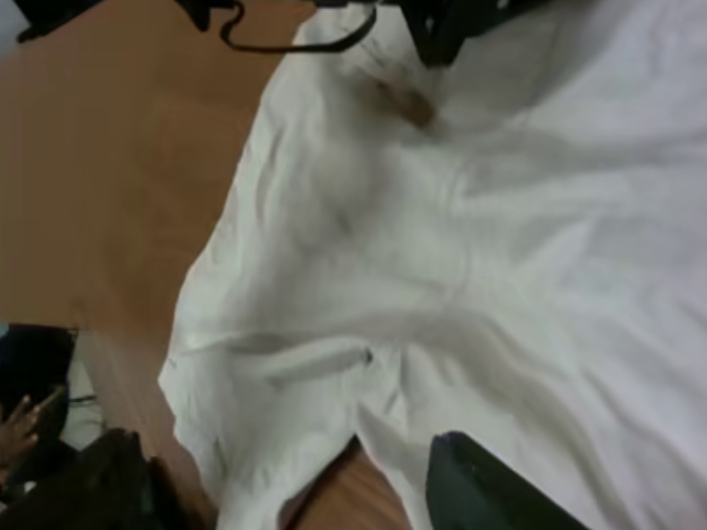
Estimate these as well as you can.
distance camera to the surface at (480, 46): 0.354 meters
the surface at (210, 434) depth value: 0.491 meters
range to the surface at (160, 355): 0.605 meters
